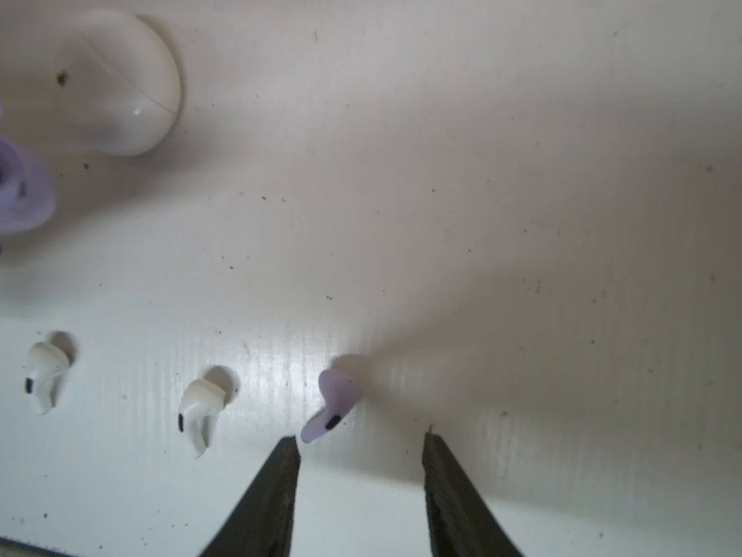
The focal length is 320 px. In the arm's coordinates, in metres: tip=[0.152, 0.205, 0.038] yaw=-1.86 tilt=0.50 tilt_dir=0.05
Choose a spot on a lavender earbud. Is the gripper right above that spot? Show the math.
Lavender earbud: at (341, 390)
Spot straight below the gripper: (371, 411)
Offset right in the picture ≈ -0.012 m
Offset up in the picture ≈ 0.008 m
Picture right, in the arm's axes = (cos(yaw), sin(yaw)) = (cos(-1.86), sin(-1.86)) = (-0.285, -0.958)
Picture up, in the arm's axes = (-sin(yaw), cos(yaw)) = (0.958, -0.285)
Move = offset right × picture right + offset up × picture up = -0.012 × (-0.285, -0.958) + 0.008 × (0.958, -0.285) = (0.011, 0.009) m
New position = tip + move = (0.152, 0.205) + (0.011, 0.009) = (0.163, 0.214) m
Distance to move = √(0.011² + 0.009²) = 0.014 m
Lined up (within 0.02 m)? 0.014 < 0.02, so yes
